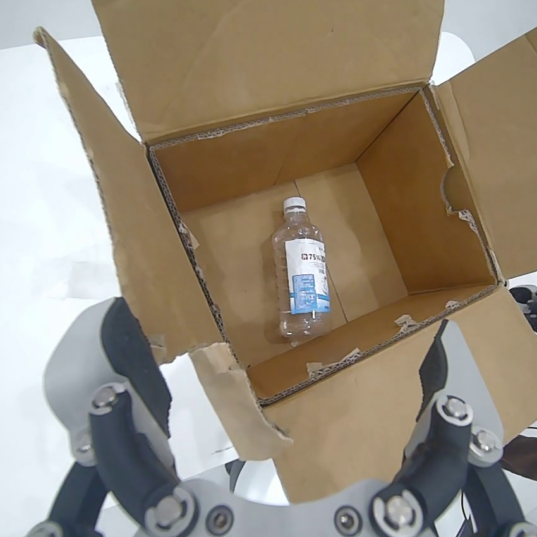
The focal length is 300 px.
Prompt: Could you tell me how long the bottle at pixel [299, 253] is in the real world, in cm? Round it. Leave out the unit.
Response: 19

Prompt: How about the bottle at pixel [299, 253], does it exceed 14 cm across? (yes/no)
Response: No

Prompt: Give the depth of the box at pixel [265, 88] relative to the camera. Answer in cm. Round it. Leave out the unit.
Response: 25

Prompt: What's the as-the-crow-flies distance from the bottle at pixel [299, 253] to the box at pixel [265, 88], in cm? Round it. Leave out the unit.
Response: 17

